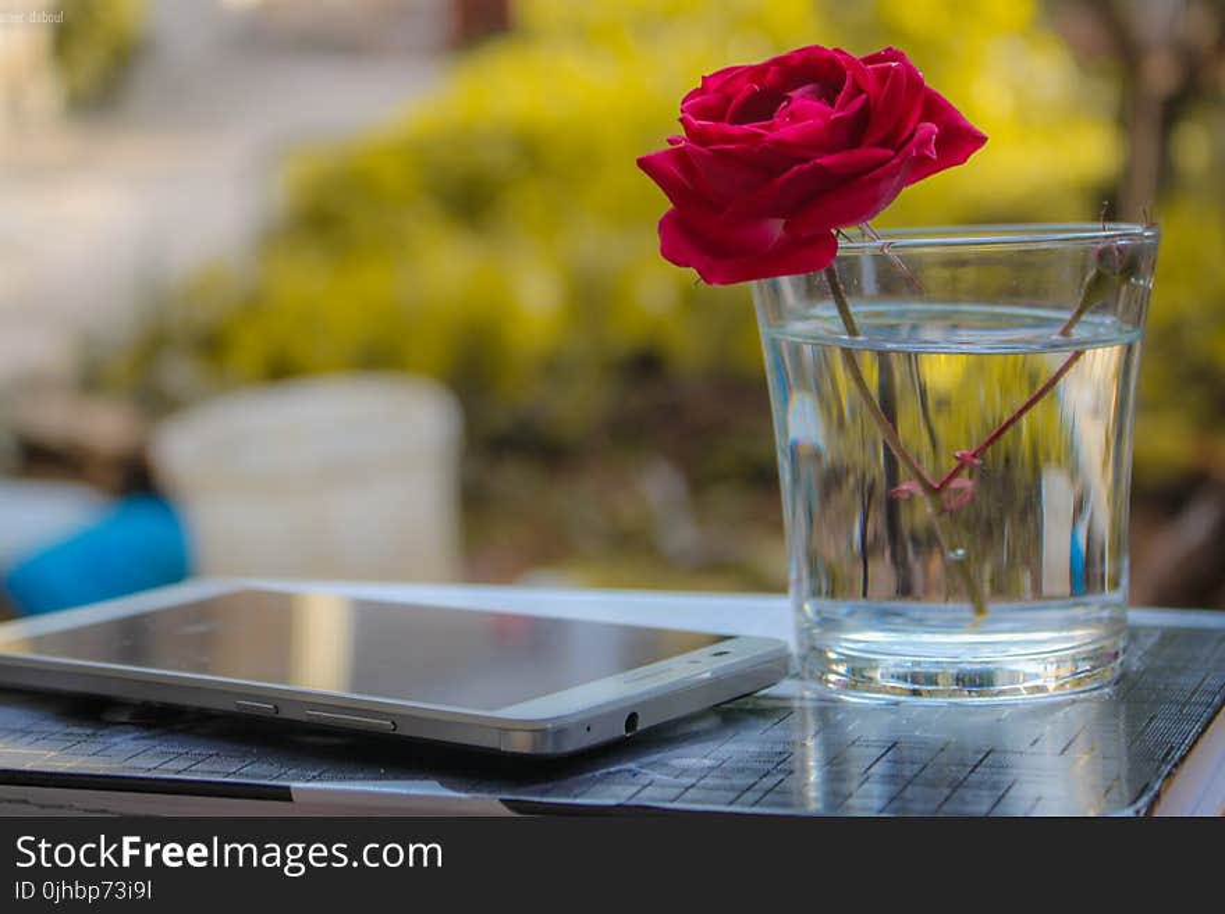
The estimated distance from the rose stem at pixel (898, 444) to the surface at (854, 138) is 6.9 cm.
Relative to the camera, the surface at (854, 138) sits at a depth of 49.6 cm.
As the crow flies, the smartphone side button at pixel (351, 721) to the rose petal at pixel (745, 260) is 12.0 cm.
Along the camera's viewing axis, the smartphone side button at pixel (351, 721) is 50.0 cm out.
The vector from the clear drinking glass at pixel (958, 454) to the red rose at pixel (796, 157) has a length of 7.6 cm.
